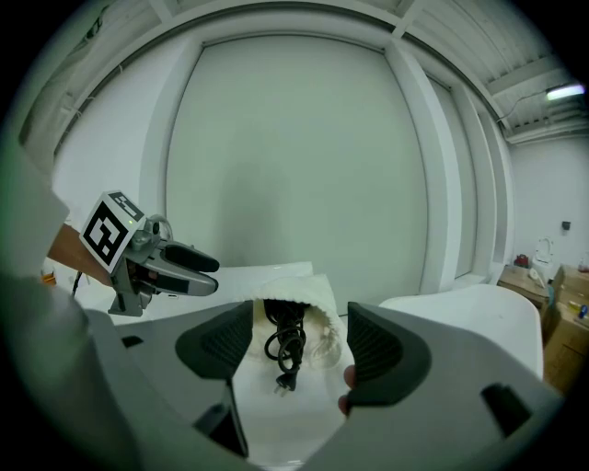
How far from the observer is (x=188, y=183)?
578mm

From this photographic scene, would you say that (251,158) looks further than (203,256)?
Yes

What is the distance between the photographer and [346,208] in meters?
0.66

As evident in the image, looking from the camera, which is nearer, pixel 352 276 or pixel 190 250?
pixel 190 250

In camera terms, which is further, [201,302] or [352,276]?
[352,276]

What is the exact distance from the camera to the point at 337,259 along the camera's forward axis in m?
0.68

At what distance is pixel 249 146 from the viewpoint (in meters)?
0.59

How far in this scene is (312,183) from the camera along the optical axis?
0.63 metres

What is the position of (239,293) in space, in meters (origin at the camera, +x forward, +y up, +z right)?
(0.419, -0.195, -0.190)

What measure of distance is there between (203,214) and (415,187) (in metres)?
1.22

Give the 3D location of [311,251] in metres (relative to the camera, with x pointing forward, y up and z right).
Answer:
(0.661, -0.080, 0.068)

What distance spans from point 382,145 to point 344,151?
260 mm

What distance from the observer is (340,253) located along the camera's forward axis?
67.7 centimetres

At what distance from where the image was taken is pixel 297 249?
65.3 cm

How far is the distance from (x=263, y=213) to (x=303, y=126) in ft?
1.61

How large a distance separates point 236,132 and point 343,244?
789 millimetres

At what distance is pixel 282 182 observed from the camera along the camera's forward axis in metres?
0.62
